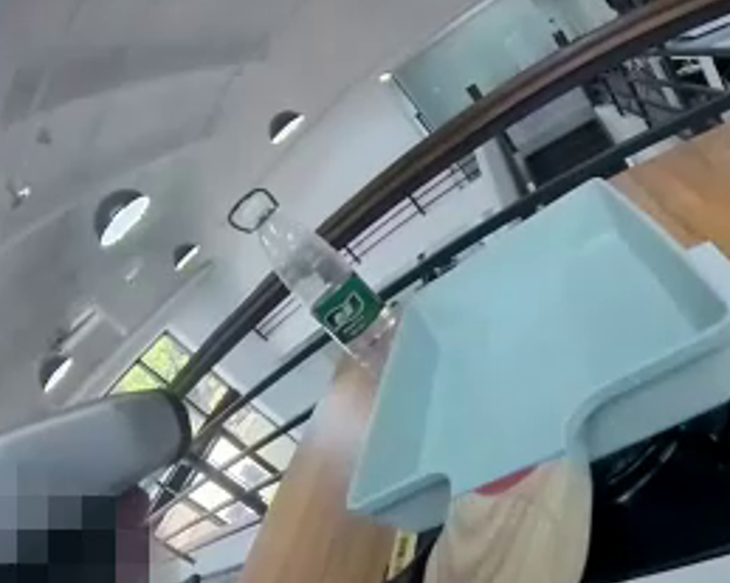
**Next, the distance between the pan at pixel column 542, row 378 and the point at column 150, row 398.**
~0.15 m.

**Give me the depth of the point at column 238, row 156.**
~5.85 m.

**State how much farther from the camera the point at column 164, row 207 is than the pan at pixel column 542, row 378.**
~5.50 m.

**How far from the camera would you say the point at column 624, row 240 is?**
~0.20 m.

**Let me know how far beyond the point at column 150, row 398 the point at column 424, row 130 sits along the viewing direction.**
~5.79 m.

**How far off is the point at column 624, row 240 from the point at column 424, row 130?**
~6.11 m.

